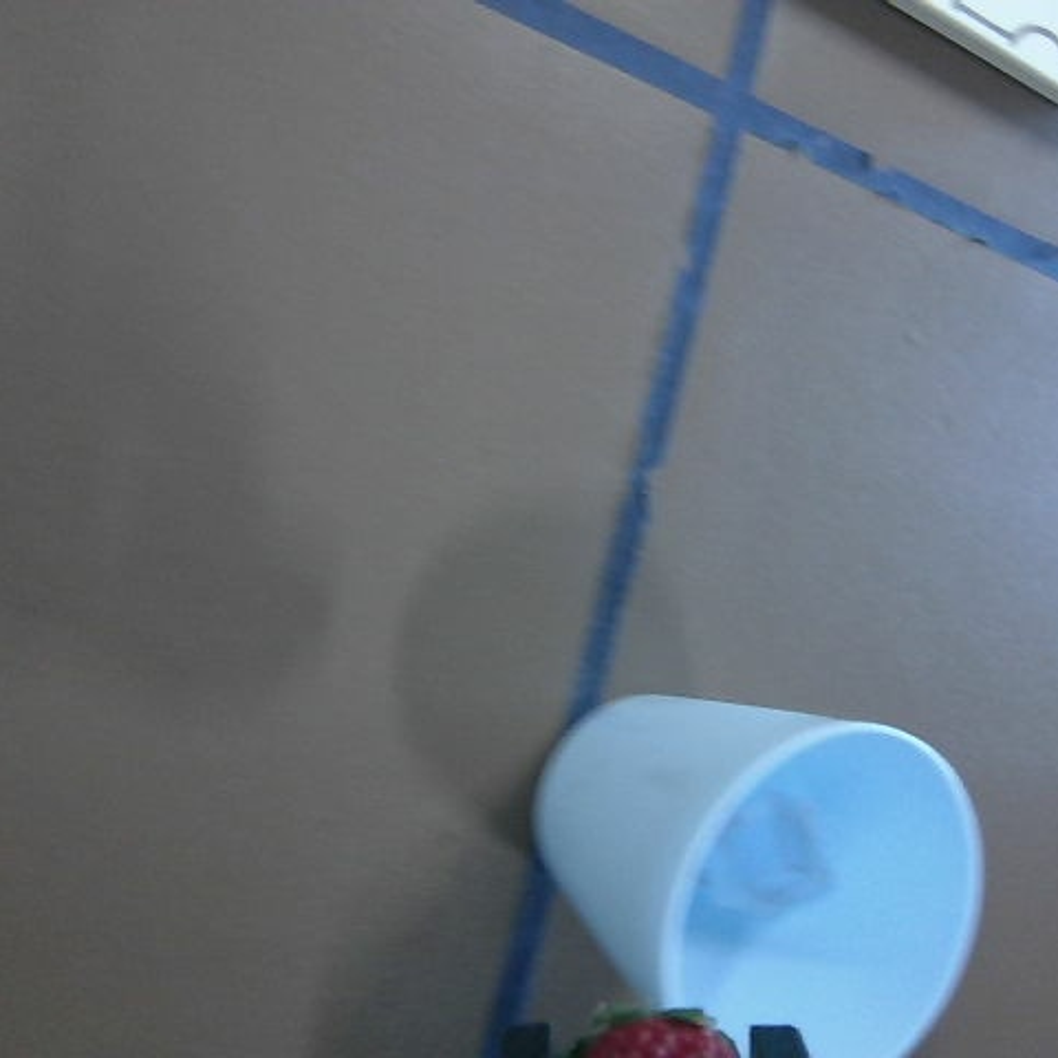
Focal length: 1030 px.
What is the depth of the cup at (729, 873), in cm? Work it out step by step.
True span ≈ 10.0 cm
Endpoints: (540, 846), (979, 909)
Span in pixels = √((979 − 540)² + (909 − 846)²) = 443 px
Depth = focal length × true span ÷ span in pixels = 1030 × 10.0 ÷ 443 = 23.3 cm
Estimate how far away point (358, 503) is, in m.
0.24
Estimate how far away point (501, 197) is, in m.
0.25
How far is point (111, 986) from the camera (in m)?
0.22
